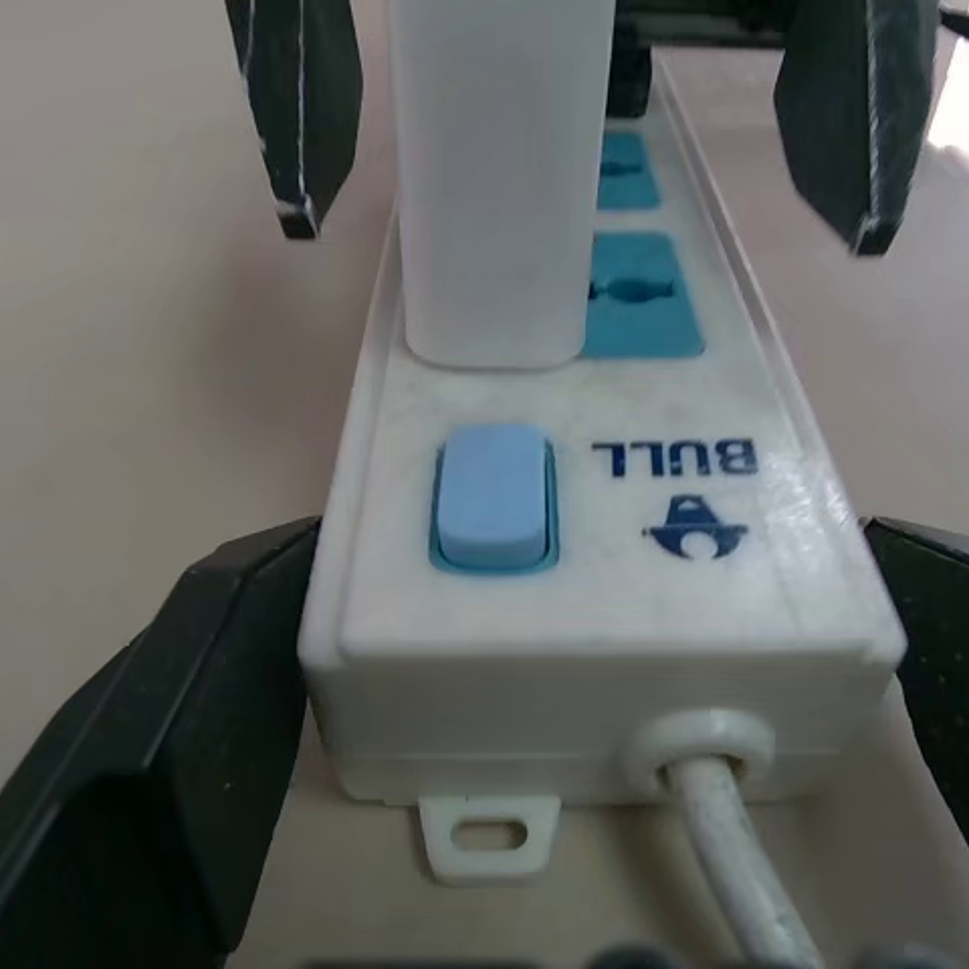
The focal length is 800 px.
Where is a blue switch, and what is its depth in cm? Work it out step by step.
Position in the image: (491, 497)
Endpoints: (433, 498), (554, 498)
Size in pixels = 554 - 433 = 121 px
Physical size ≈ 1.3 cm
Distance = focal length * physical size / size in pixels = 800 * 1.3 / 121 = 8.6 cm
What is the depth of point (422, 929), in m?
0.09
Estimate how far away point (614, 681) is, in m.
0.08
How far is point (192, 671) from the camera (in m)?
0.06
